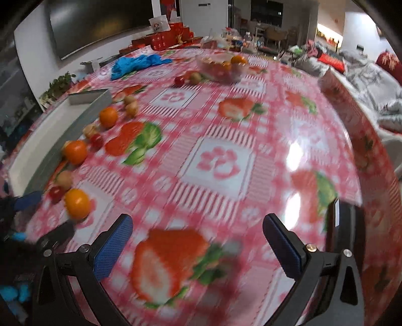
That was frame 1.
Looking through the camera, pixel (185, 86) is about 29.4 centimetres away.
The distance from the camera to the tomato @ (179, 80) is 28.3 centimetres.
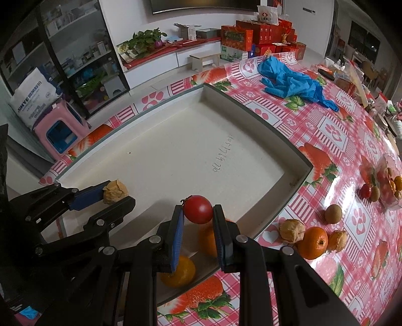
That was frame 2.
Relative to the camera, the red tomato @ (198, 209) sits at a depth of 10.7 centimetres.
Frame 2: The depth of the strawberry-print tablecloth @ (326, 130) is 21.2 centimetres.
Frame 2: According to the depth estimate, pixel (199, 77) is 24.7 centimetres from the camera.
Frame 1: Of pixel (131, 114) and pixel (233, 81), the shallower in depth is pixel (131, 114).
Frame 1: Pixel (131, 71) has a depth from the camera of 39.5 centimetres.
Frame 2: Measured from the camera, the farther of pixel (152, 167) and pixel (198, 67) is pixel (198, 67).
